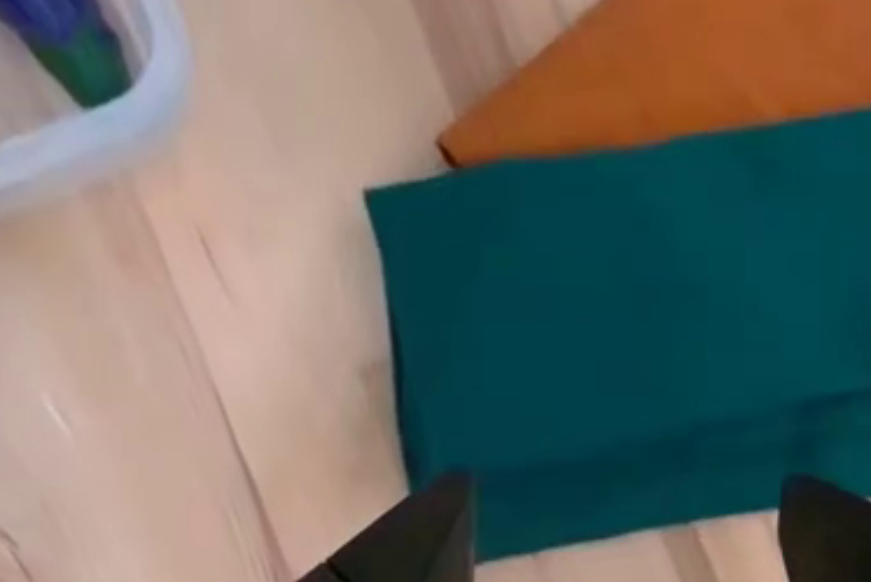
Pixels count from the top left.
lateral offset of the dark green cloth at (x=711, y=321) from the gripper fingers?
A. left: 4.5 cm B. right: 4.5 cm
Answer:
B
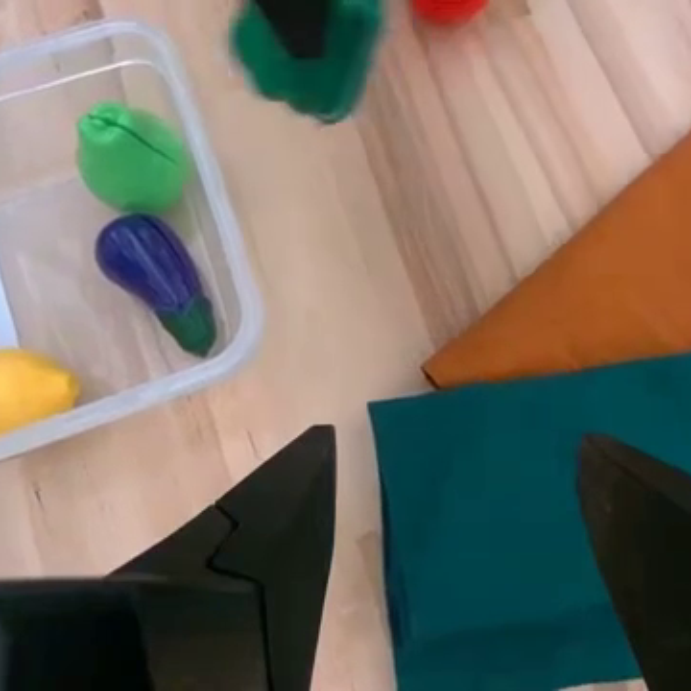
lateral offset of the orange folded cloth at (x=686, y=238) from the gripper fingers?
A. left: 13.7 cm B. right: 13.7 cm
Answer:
B
